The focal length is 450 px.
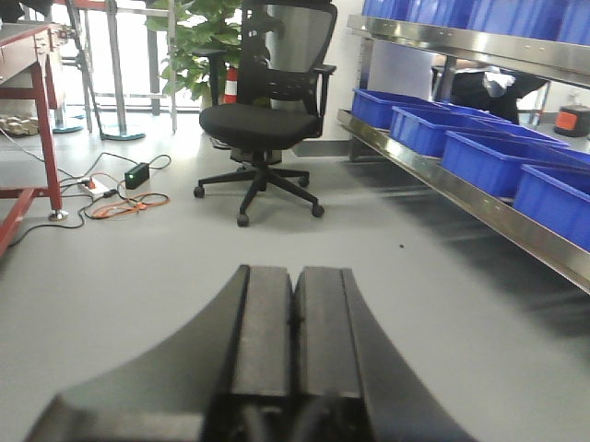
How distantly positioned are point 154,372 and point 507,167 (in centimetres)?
175.3

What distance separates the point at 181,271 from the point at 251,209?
0.612 meters

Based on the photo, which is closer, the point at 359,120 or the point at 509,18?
the point at 509,18

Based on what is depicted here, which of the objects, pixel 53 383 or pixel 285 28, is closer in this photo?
pixel 53 383

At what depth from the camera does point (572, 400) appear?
4.172 ft

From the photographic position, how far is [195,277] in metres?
1.675

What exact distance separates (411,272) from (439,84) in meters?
1.700

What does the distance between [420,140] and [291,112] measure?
0.615 m

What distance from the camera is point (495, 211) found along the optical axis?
5.298 feet

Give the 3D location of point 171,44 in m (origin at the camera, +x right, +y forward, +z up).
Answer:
(-0.783, 3.126, 1.059)

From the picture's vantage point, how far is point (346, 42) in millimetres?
2739

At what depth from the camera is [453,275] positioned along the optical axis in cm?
182.0

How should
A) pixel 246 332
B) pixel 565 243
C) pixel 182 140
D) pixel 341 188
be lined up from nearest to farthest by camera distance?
pixel 246 332, pixel 565 243, pixel 341 188, pixel 182 140

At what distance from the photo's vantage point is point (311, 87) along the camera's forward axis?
2262mm

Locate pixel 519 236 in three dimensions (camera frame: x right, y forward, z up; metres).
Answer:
(0.766, 1.512, -0.122)

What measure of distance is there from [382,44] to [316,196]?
1074 mm

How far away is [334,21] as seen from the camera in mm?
2181

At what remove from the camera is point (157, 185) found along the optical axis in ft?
7.996

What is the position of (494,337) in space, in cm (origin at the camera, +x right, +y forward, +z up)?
(67.8, 149.9, -45.2)

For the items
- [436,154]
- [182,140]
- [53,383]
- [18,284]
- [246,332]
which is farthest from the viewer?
[182,140]

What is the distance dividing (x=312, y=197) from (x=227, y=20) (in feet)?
4.911

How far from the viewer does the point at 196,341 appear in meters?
0.083

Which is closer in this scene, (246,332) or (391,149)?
(246,332)
